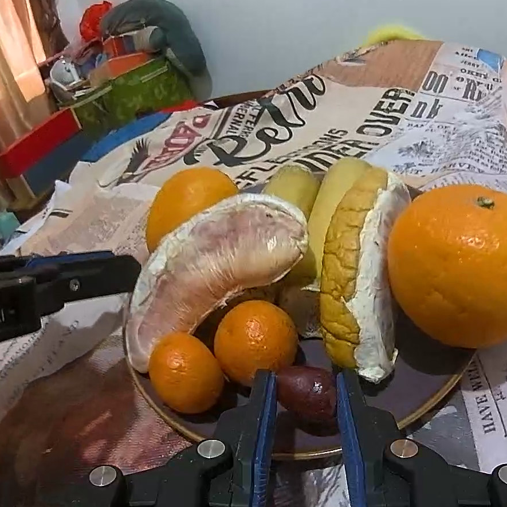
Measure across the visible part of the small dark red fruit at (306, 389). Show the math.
Real span: about 2.1 cm
Edge pixels: (306, 366), (306, 424)
Apparent span = 424 - 366 = 58 px
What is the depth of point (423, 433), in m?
0.127
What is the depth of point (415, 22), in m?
0.997
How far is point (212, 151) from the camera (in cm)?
34.3
